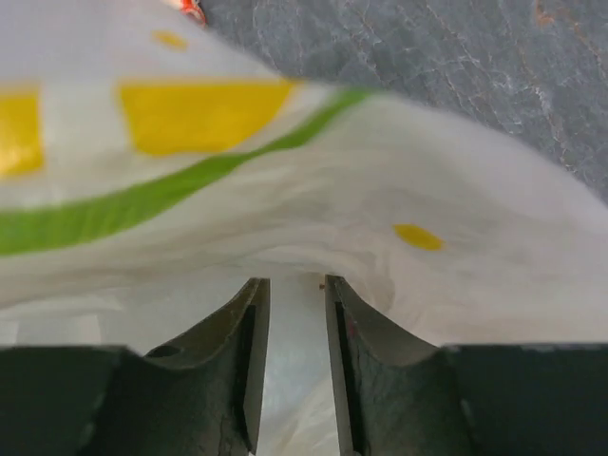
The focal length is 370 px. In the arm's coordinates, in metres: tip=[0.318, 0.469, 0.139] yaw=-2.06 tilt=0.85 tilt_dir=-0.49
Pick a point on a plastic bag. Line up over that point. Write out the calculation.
Plastic bag: pixel (165, 165)
Going straight down, the gripper lands at: (298, 257)
Error right in the image: about -0.086 m
Error up in the image: about 0.062 m
Image right, in the arm's axes = (cos(yaw), sin(yaw)) = (cos(-2.06), sin(-2.06)) = (-0.470, -0.883)
Image up, in the arm's axes = (-sin(yaw), cos(yaw)) = (0.883, -0.470)
Move = error right * image right + error up * image up = -0.086 * (-0.470, -0.883) + 0.062 * (0.883, -0.470) = (0.095, 0.047) m
Target = tip + move = (0.318, 0.469) + (0.095, 0.047) = (0.413, 0.516) m
Distance to move = sqrt(0.095^2 + 0.047^2) = 0.106 m
Lined up before the move (within 0.02 m)? 0.106 >= 0.02, so no
